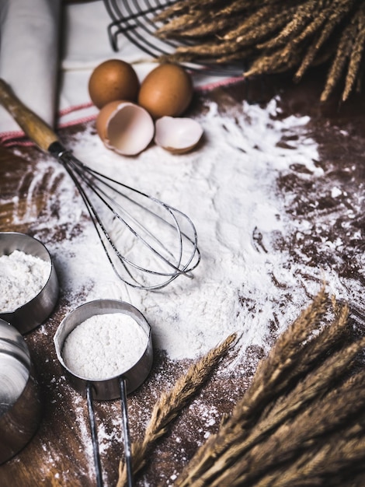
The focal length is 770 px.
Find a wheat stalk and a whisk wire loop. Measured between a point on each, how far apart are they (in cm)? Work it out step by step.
Wheat stalk: at (260, 388), depth ≈ 50.8 cm
Whisk wire loop: at (138, 233), depth ≈ 67.2 cm
Offset across the image ≈ 13.7 cm
Depth offset = 67.2 - 50.8 = 16.4 cm
Distance = √(offset across the image² + depth offset²) = √(13.7² + 16.4²) = 21.4 cm
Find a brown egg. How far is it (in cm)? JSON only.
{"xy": [166, 91], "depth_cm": 74.2}
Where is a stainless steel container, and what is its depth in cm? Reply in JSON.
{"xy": [111, 382], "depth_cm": 55.6}
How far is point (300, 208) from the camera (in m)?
0.693
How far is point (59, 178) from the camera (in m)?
0.729
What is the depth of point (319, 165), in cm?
72.7
